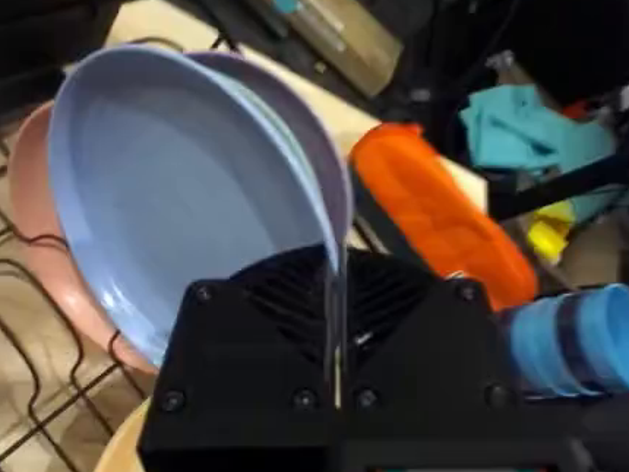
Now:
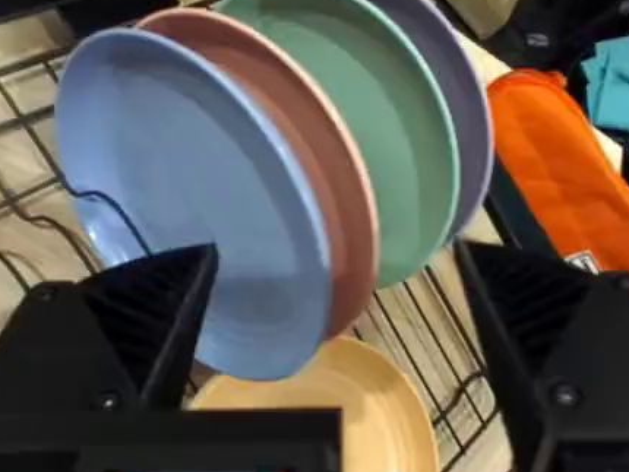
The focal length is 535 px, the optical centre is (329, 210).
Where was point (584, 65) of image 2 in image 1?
[462, 114]
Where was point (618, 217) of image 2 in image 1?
[478, 238]
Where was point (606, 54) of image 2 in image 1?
[479, 104]
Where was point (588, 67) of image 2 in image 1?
[466, 116]
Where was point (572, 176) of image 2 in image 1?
[437, 207]
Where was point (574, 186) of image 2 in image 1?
[440, 216]
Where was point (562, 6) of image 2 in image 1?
[438, 64]
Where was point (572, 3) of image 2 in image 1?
[446, 61]
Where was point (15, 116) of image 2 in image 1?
out of view
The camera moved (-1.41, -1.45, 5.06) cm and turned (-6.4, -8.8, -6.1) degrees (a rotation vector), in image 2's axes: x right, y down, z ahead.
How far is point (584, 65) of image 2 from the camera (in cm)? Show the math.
Same point in image 1: (462, 114)
Lens distortion: small
Without the rotation = (462, 114) rotated by (6.4, 8.8, 6.1) degrees = (572, 64)
Disparity in x = 572 - 584 = -12 px
Pixels from centre = 572 - 329 = 243 px
Depth = (focal length * move right - pixels from centre * move ahead) / disparity = (535 * (-1.41) - 243 * 5.06) / (-12) = (-754.35 - 1229.58) / (-12) = -1983.93 / (-12) = 165.3 cm
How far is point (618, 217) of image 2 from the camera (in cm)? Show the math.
Same point in image 1: (478, 238)
Lens distortion: small
Without the rotation = (478, 238) rotated by (6.4, 8.8, 6.1) degrees = (570, 199)
Disparity in x = 570 - 618 = -48 px
Pixels from centre = 570 - 329 = 241 px
Depth = (focal length * move right - pixels from centre * move ahead) / disparity = (535 * (-1.41) - 241 * 5.06) / (-48) = (-754.35 - 1219.46) / (-48) = -1973.81 / (-48) = 41.1 cm
